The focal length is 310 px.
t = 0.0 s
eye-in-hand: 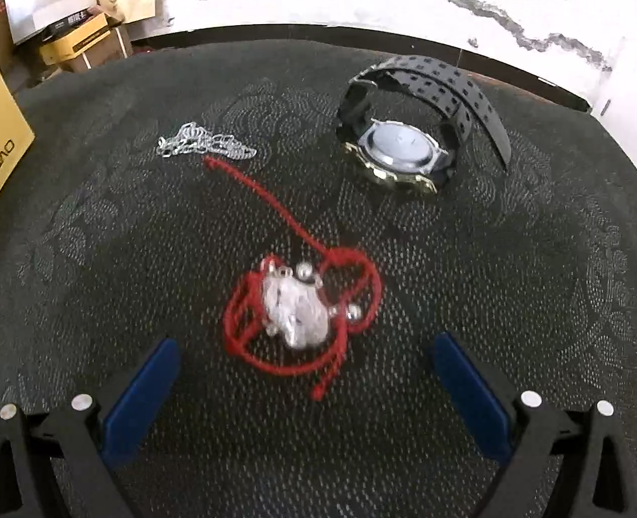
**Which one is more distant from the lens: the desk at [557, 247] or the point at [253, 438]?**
The desk at [557, 247].

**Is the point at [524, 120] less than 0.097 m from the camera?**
No.

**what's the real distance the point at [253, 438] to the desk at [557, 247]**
0.181 m.

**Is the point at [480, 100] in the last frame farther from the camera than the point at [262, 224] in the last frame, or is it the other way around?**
The point at [262, 224] in the last frame.

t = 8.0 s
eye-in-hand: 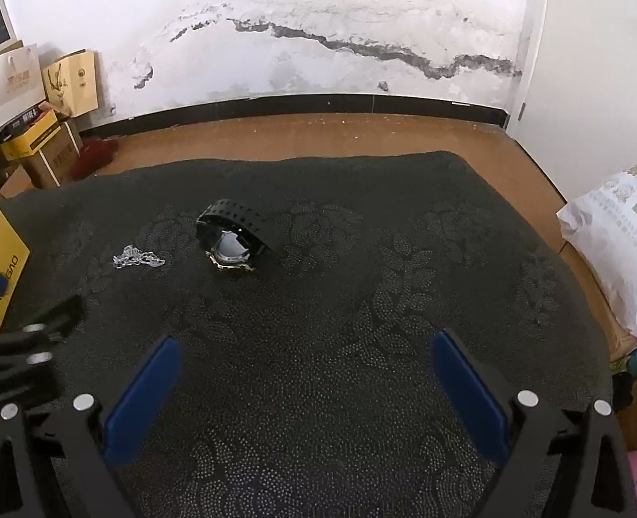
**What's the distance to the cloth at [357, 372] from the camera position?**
0.221 m.

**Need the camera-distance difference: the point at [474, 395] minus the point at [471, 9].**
-0.891 m.

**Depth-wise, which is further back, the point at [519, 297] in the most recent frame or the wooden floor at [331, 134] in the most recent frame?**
The wooden floor at [331, 134] in the most recent frame.

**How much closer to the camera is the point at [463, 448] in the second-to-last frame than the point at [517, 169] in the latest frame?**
1.096 m.

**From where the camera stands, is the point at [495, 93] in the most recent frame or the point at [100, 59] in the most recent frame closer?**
The point at [100, 59] in the most recent frame.

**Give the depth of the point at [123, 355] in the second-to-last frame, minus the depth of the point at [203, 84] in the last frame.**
-1.159 m.

